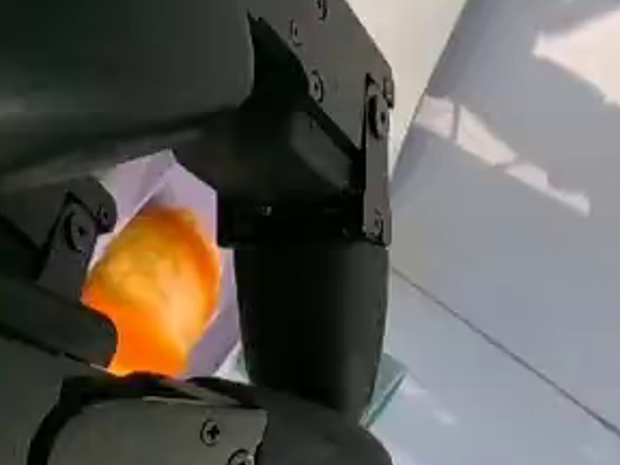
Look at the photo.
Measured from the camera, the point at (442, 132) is 25.4 inches away.
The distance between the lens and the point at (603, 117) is 22.4 inches.
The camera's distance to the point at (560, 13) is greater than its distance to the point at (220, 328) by 4.9 inches.
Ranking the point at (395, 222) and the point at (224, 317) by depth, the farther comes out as the point at (395, 222).
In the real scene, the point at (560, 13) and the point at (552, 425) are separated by 12.6 inches, point to point.
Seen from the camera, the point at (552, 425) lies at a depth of 26.9 inches.
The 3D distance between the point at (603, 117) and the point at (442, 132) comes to 4.7 inches.
